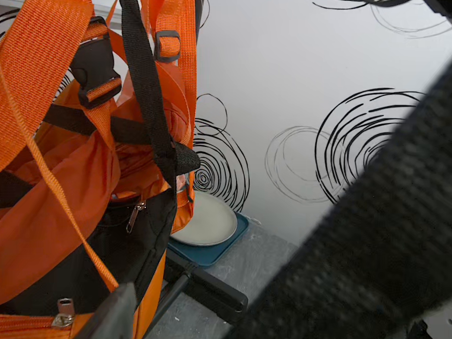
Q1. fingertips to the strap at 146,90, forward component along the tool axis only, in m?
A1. roughly 0.154 meters

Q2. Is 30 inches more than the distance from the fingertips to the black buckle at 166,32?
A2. yes

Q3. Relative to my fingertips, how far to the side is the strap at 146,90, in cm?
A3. left 5.8 centimeters

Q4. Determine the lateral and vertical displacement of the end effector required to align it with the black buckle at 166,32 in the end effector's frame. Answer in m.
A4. left 0.056 meters and up 0.036 meters

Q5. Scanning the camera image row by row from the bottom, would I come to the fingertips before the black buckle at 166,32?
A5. yes

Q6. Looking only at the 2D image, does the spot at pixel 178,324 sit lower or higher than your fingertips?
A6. lower

